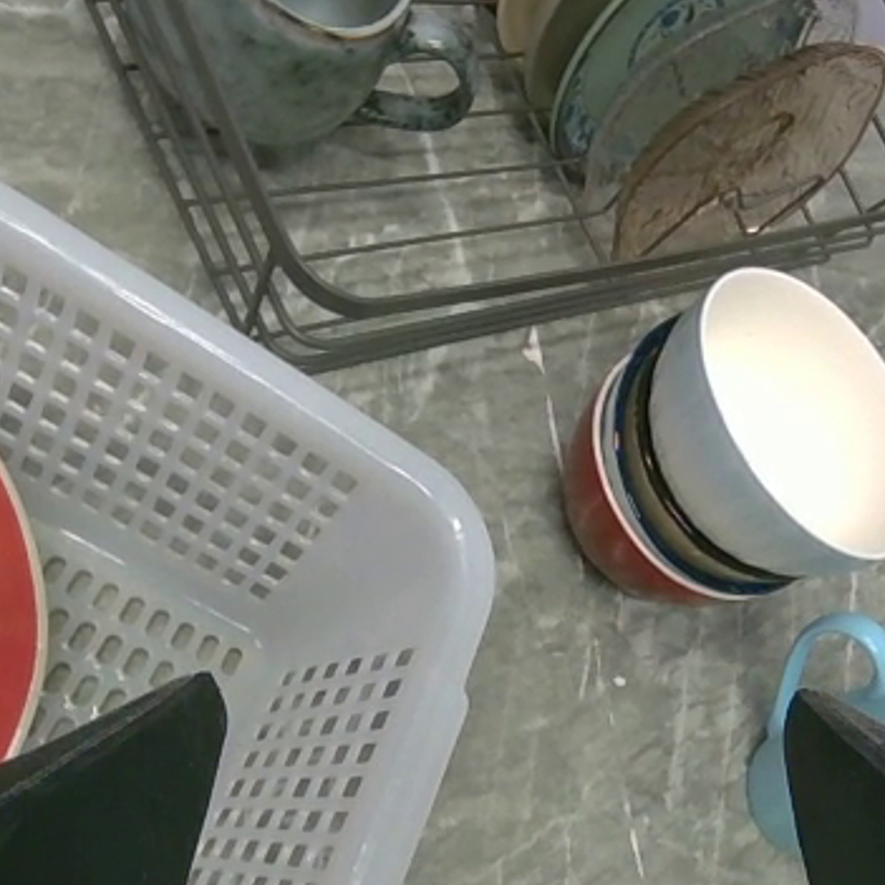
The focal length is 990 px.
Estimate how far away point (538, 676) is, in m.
0.421
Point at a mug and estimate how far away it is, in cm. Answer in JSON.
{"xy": [298, 49], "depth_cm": 33.2}
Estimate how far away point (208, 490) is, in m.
0.315
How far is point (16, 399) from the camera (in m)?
0.300
